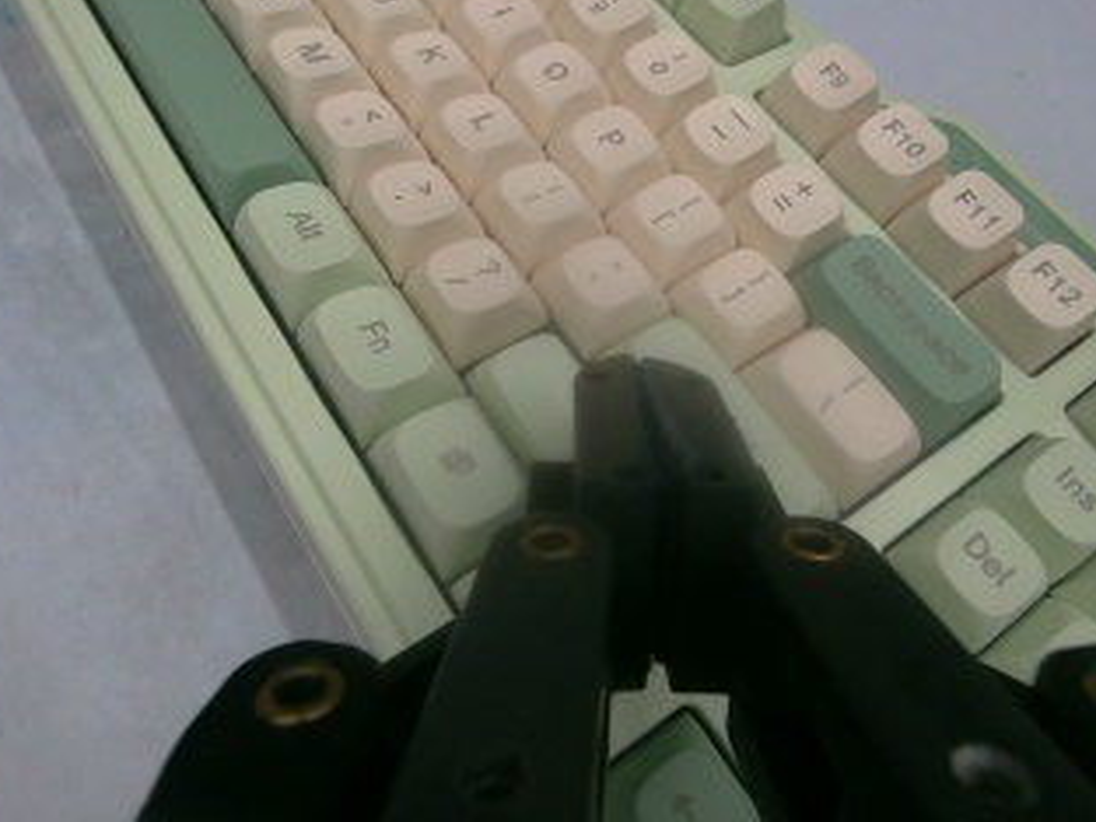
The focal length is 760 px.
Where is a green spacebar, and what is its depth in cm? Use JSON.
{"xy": [236, 141], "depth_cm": 12.6}
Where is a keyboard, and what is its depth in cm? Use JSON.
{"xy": [470, 183], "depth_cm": 13.2}
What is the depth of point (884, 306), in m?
0.125
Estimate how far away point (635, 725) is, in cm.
9.6
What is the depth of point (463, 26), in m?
0.149
